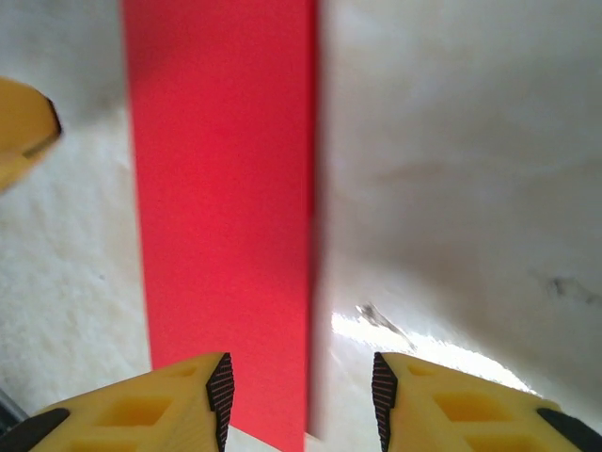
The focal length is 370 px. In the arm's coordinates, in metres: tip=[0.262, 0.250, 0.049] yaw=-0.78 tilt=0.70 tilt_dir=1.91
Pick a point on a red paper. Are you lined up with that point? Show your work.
Red paper: at (220, 74)
Where the gripper would land if it went straight down: (369, 322)
Offset right in the image ≈ -0.062 m
Offset up in the image ≈ 0.085 m
Image right, in the arm's axes = (cos(yaw), sin(yaw)) = (cos(-0.78), sin(-0.78)) = (0.711, -0.703)
Image up, in the arm's axes = (-sin(yaw), cos(yaw)) = (0.703, 0.711)
Move = offset right × image right + offset up × image up = -0.062 × (0.711, -0.703) + 0.085 × (0.703, 0.711) = (0.016, 0.104) m
Goal = tip + move = (0.262, 0.250) + (0.016, 0.104) = (0.278, 0.354) m
Distance to move = √(0.016² + 0.104²) = 0.105 m
Lined up (within 0.02 m)? 0.105 ≥ 0.02, so no
